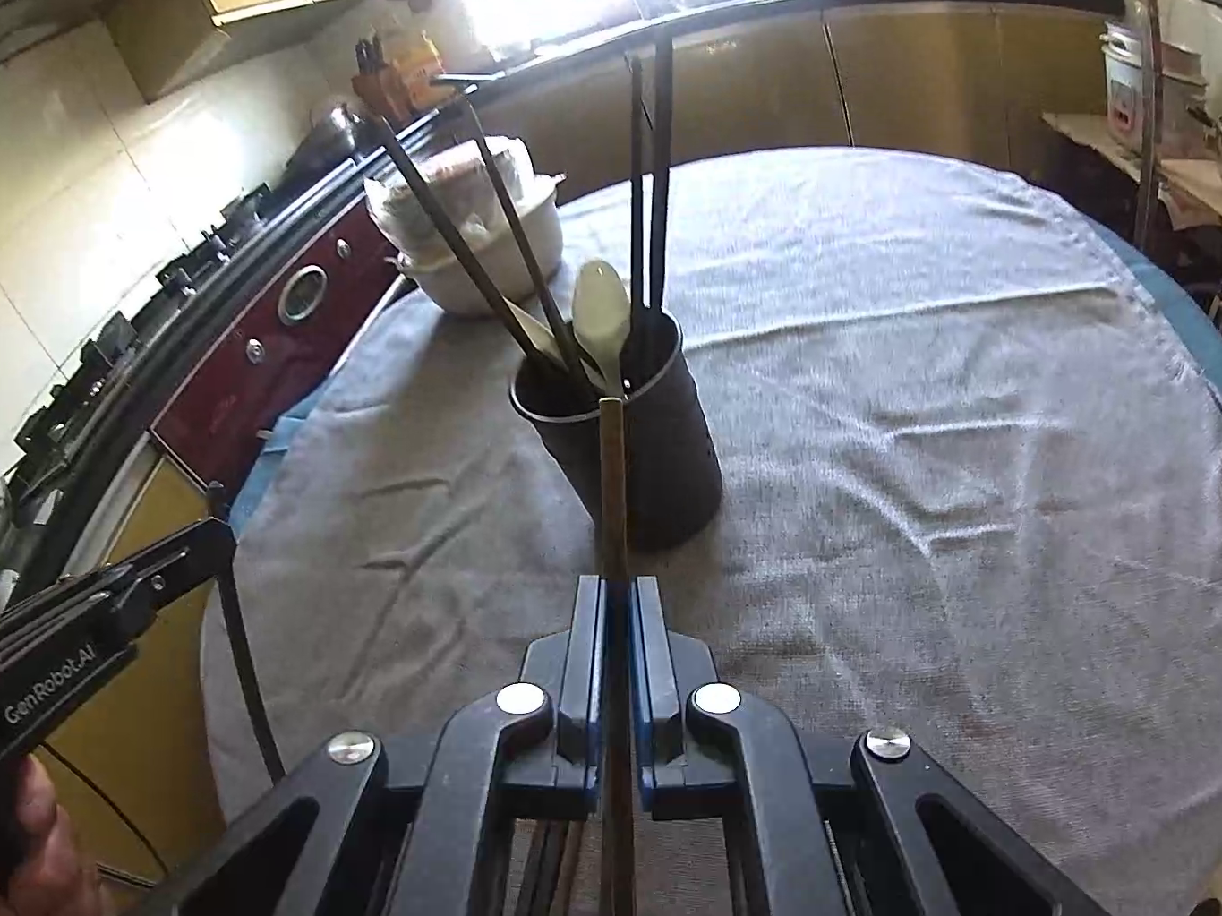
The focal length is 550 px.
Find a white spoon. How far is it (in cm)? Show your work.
Position in the image: (598, 302)
Opposite edges: (601, 260), (601, 372)
Size in pixels = 372 - 260 = 112 px
Actual size ~ 5.6 cm
Distance from the camera = focal length * actual size / size in pixels = 550 * 5.6 / 112 = 27.5 cm
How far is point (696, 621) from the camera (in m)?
0.250
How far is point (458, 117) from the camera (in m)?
1.048
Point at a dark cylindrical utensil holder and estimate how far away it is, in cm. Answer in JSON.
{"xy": [672, 467], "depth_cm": 25.0}
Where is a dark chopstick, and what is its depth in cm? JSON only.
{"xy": [563, 335], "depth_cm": 26.4}
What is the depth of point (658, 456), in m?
0.241
